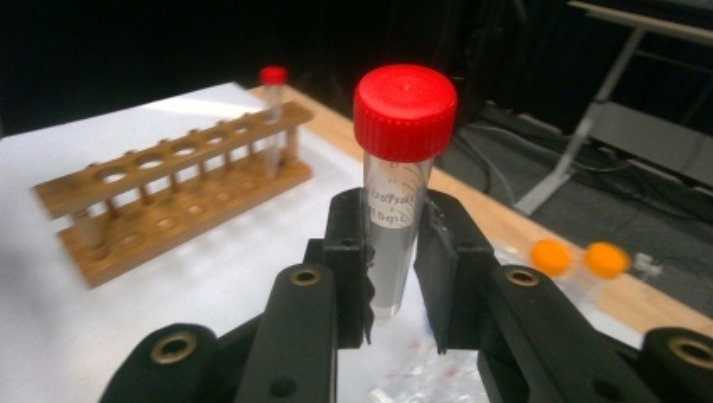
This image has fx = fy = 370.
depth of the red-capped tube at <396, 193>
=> 0.074 m
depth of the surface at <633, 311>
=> 0.358 m
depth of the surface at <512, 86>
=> 2.014 m
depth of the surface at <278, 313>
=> 0.060 m
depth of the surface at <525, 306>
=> 0.061 m
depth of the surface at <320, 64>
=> 1.571 m
